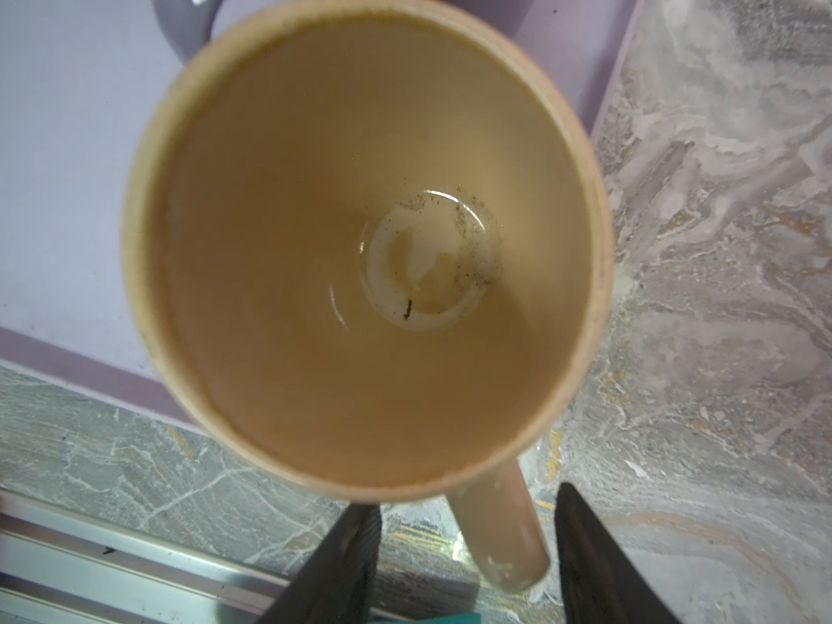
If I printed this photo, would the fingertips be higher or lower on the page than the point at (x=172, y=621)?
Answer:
higher
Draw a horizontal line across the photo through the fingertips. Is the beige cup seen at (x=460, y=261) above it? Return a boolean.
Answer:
true
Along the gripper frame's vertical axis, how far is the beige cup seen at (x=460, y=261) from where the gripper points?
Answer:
3.9 cm up
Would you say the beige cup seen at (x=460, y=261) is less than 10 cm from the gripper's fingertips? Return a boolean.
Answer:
true
